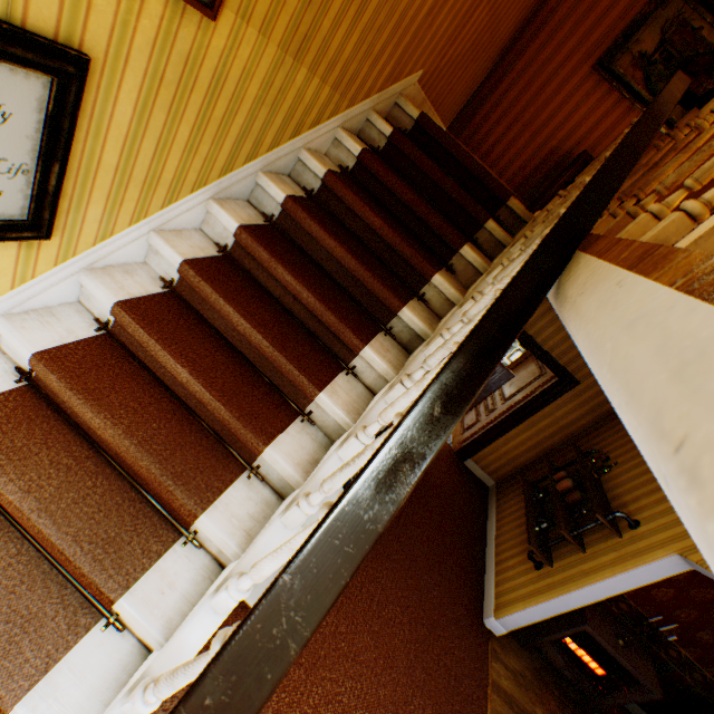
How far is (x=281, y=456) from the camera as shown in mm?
1830

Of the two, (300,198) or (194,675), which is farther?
(300,198)

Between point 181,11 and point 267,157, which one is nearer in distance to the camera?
point 181,11

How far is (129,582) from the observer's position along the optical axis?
1.50 m

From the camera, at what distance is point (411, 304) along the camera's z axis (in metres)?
2.48

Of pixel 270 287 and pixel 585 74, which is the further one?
pixel 585 74

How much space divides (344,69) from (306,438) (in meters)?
2.34

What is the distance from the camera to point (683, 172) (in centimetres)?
179

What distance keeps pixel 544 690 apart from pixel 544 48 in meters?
7.74

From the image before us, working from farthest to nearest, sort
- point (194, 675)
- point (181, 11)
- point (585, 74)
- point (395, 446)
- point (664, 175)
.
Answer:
point (585, 74) → point (664, 175) → point (181, 11) → point (194, 675) → point (395, 446)

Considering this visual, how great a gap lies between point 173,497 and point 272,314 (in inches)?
43.7

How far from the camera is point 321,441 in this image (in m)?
2.08

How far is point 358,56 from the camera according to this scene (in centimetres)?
232

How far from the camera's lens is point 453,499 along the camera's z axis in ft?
18.7

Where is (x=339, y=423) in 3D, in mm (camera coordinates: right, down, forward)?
(-98, 375, 2018)

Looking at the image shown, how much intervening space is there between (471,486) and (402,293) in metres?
4.97

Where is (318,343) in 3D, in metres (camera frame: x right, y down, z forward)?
(-0.25, -0.09, 2.29)

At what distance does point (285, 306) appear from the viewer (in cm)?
231

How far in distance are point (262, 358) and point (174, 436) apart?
0.61 metres

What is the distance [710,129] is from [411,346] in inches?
79.4

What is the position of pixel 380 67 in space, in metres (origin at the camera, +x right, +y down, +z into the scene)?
(0.18, -2.12, 2.61)

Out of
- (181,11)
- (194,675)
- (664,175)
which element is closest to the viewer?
(194,675)

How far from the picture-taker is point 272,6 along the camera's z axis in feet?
5.24
